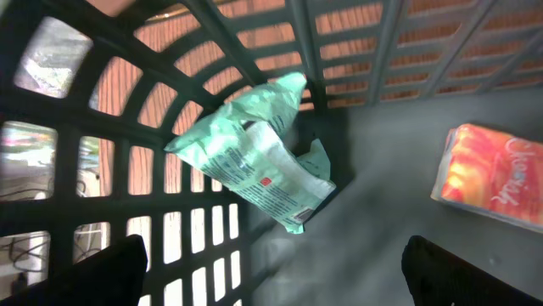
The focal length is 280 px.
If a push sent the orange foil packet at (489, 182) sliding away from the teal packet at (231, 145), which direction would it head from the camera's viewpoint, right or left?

Right.

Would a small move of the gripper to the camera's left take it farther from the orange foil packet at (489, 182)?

Yes.

